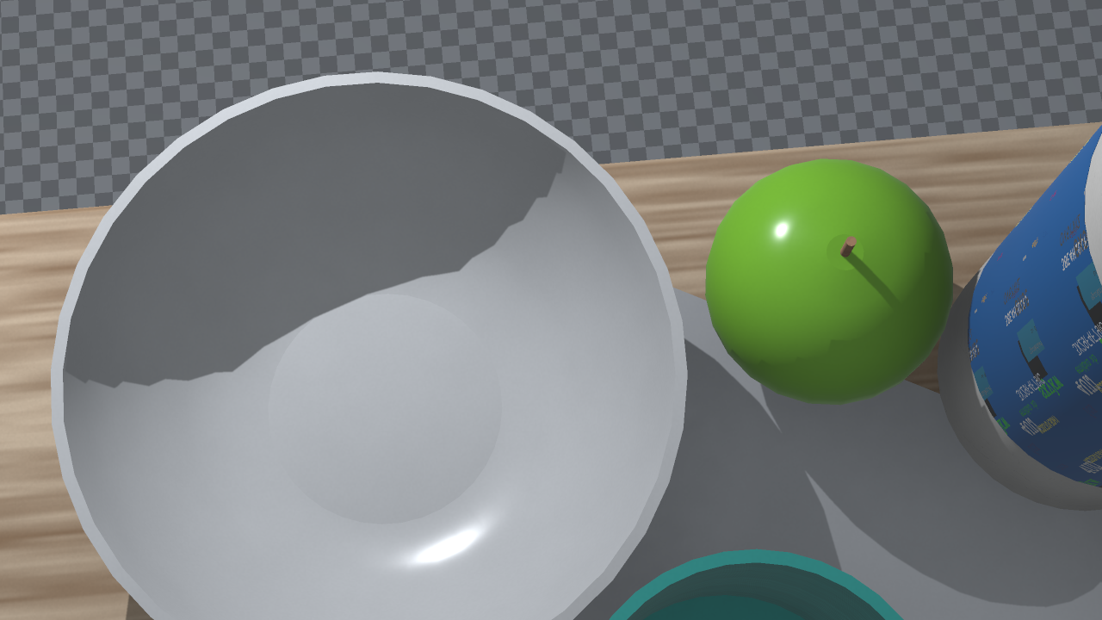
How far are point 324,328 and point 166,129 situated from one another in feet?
3.326

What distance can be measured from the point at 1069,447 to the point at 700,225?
12.9 cm

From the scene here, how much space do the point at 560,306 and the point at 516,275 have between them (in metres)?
0.015

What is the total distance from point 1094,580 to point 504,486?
16.0 centimetres

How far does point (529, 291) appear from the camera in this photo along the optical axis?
1.709ft

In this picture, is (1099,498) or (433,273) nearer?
(1099,498)

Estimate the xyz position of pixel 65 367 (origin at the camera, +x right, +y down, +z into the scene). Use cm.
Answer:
(-12.0, 1.4, 47.6)

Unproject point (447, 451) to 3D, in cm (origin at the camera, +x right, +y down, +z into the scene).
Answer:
(-2.8, 3.8, 51.7)

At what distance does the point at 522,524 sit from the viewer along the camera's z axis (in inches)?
19.93

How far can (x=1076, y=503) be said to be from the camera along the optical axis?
1.661 ft

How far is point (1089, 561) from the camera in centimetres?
51.5

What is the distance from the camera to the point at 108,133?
4.919 ft

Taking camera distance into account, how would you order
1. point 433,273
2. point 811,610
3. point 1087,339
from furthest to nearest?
point 433,273, point 811,610, point 1087,339

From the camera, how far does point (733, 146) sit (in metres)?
1.497

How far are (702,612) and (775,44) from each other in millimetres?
1059

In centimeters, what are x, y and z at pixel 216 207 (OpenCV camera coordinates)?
(-8.9, -2.7, 50.9)

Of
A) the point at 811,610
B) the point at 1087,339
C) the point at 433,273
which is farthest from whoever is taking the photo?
the point at 433,273

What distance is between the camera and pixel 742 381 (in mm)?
526

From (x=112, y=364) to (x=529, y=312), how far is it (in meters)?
0.111

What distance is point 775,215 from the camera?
0.481 m

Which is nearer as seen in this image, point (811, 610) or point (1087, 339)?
point (1087, 339)

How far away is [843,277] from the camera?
1.549 ft
